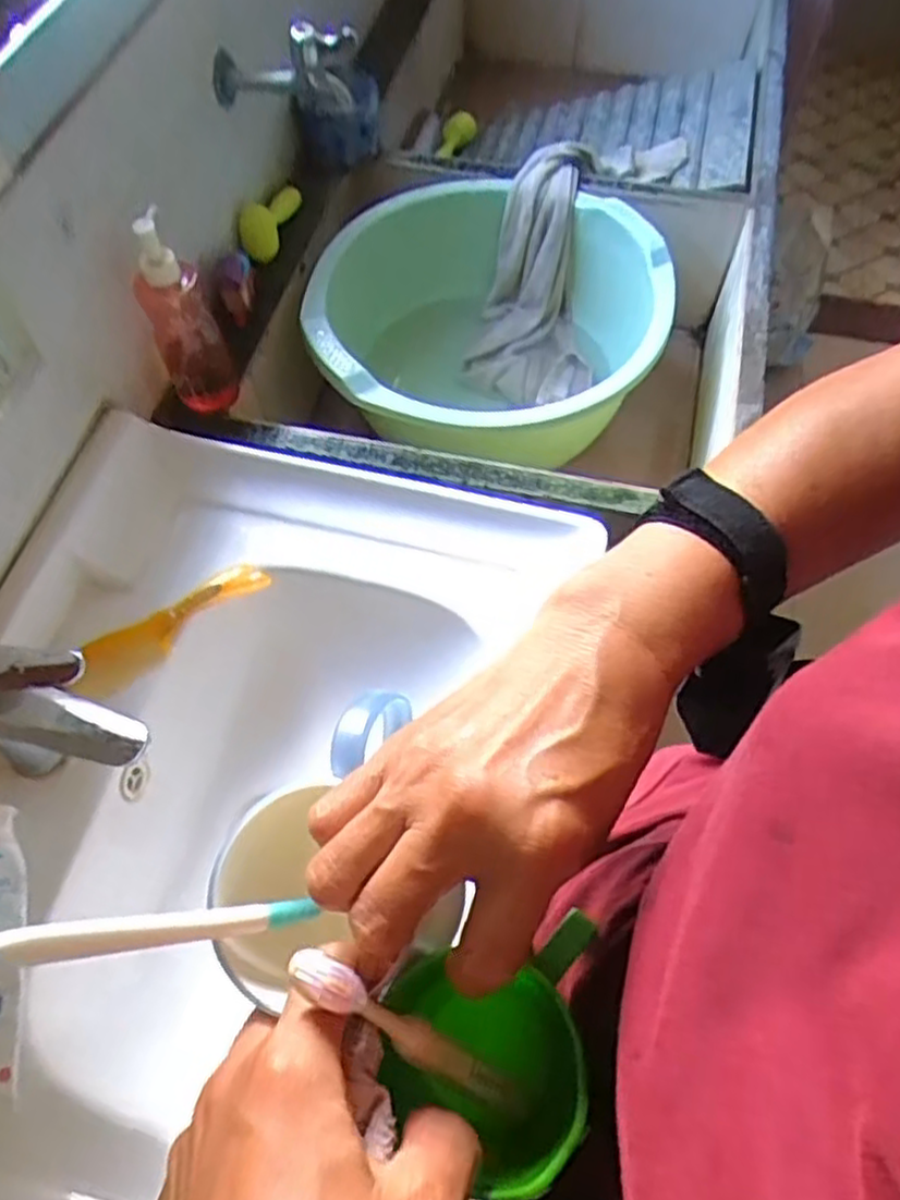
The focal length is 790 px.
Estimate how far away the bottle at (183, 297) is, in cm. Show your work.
Edge pixels: (144, 214), (226, 412)
Physical size across the line of sight ≈ 19.4 cm
Apparent size = √((226 − 144)² + (412 − 214)²) = 214 px
Distance from the camera = focal length × physical size ÷ apparent size = 790 × 19.4 ÷ 214 = 71.6 cm
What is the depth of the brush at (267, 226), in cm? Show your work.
Edge pixels: (290, 184), (253, 262)
Physical size across the line of sight ≈ 9.7 cm
Apparent size = √((290 − 253)² + (262 − 184)²) = 86 px
Distance from the camera = focal length × physical size ÷ apparent size = 790 × 9.7 ÷ 86 = 89.1 cm
